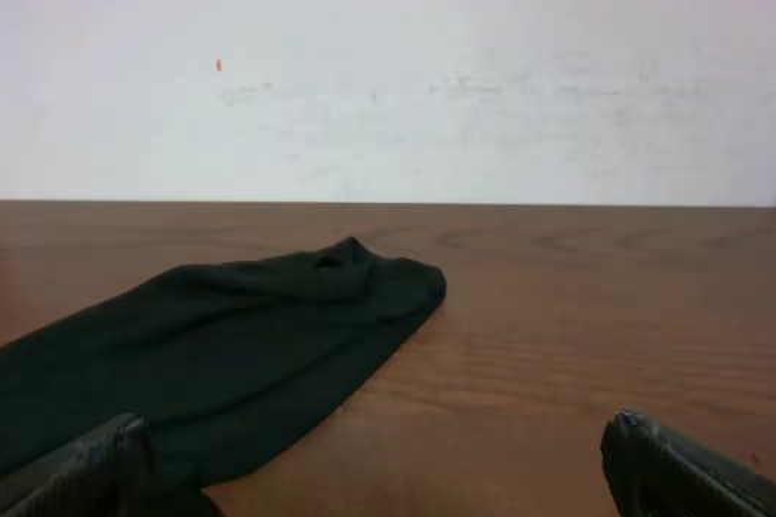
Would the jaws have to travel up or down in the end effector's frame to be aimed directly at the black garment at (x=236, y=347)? Down.
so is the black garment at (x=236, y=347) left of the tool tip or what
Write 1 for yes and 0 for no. 1
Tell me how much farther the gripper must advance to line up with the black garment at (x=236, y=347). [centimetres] 22.4 cm.
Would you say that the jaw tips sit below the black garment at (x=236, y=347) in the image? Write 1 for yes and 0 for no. 1.
